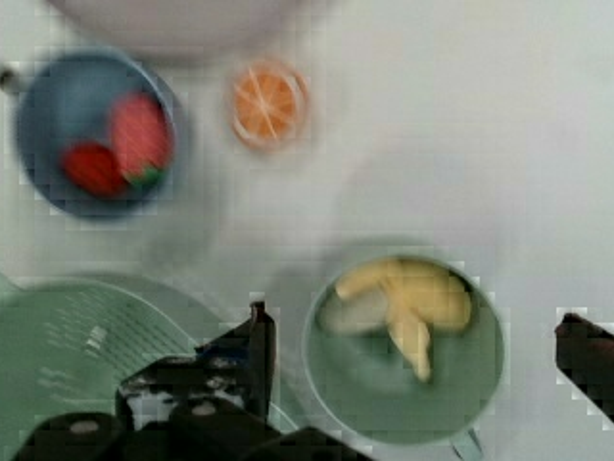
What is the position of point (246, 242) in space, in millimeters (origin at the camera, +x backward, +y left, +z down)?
(-417, 43, 9)

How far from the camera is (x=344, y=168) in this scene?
42.0 centimetres

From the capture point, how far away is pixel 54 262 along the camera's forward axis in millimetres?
402

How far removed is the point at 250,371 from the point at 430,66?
348 mm

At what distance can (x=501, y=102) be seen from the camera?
416 millimetres

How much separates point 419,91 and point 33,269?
294 mm

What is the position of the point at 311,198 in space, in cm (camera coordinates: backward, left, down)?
(-42.0, -0.3, -2.3)

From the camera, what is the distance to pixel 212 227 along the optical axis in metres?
0.415

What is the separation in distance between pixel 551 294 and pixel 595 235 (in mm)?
51

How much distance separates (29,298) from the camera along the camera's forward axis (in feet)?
1.283

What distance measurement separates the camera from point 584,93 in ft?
1.360

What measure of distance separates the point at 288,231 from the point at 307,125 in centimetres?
7.6

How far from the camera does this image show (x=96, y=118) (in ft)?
1.306

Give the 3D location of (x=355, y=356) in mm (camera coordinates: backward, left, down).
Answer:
(-397, -33, 84)

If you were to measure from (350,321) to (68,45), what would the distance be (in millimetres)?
275

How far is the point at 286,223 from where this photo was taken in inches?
16.51

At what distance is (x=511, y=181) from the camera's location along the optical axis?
415 millimetres

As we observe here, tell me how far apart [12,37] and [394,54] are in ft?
0.881
